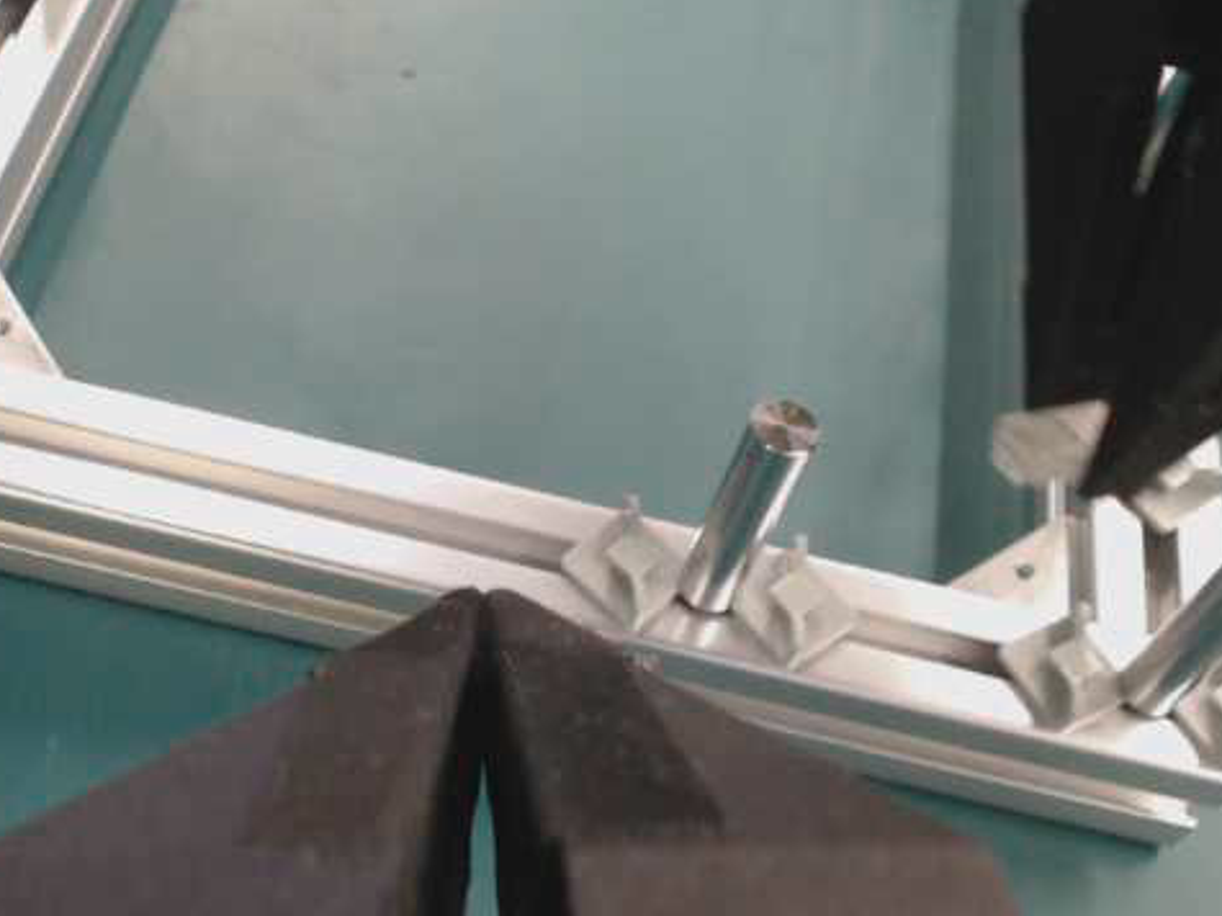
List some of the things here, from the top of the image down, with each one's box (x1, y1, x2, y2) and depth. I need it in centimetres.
1. silver metal rod: [679, 401, 818, 615], 27.7 cm
2. gray plastic clip: [561, 497, 682, 630], 31.6 cm
3. gray plastic clip: [733, 535, 857, 669], 31.7 cm
4. gray plastic clip: [998, 605, 1124, 728], 31.4 cm

